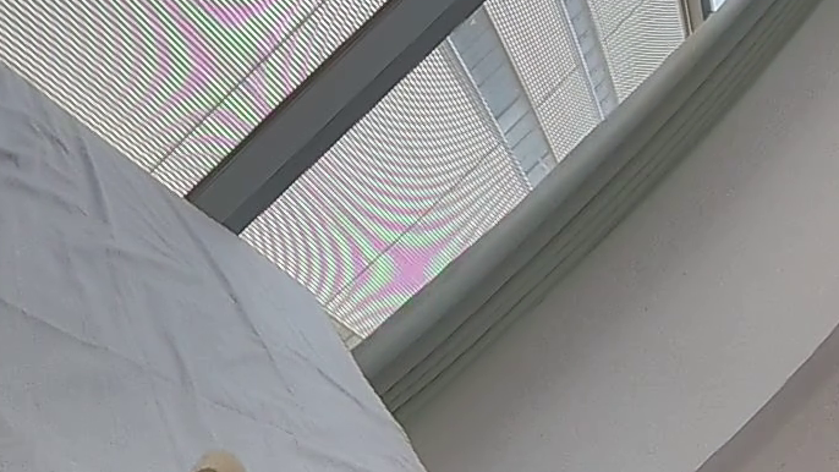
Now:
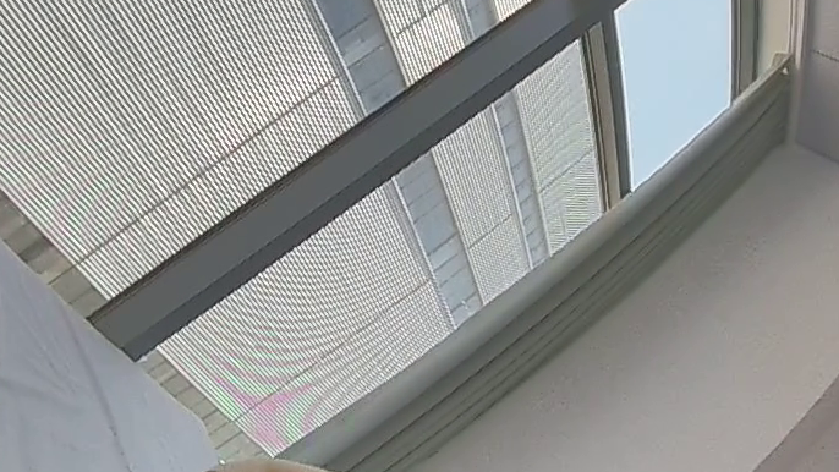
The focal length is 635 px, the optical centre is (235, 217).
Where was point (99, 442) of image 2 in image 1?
[223, 308]
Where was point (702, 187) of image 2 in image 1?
[783, 4]
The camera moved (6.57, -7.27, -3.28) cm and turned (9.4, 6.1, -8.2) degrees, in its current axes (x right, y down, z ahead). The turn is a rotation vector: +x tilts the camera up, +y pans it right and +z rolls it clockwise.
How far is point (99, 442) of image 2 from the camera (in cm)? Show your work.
Same point in image 1: (223, 308)
Lens distortion: too large to triangulate
Estimated depth ≈ 99.3 cm
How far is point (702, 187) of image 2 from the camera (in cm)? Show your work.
Same point in image 1: (783, 4)
Lens distortion: too large to triangulate
Estimated depth ≈ 207.5 cm
